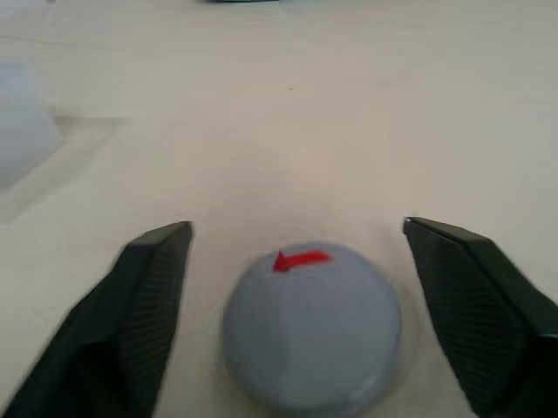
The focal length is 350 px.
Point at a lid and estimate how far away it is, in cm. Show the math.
Pixel: (313, 325)
Edges: (222, 330), (402, 330)
Size in the image = 402 - 222 = 180 px
True size ≈ 4.8 cm
Distance from the camera = focal length × true size / size in the image = 350 × 4.8 / 180 = 9.3 cm
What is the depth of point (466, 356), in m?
0.07
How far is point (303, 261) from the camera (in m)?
0.10
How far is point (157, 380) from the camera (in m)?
0.07
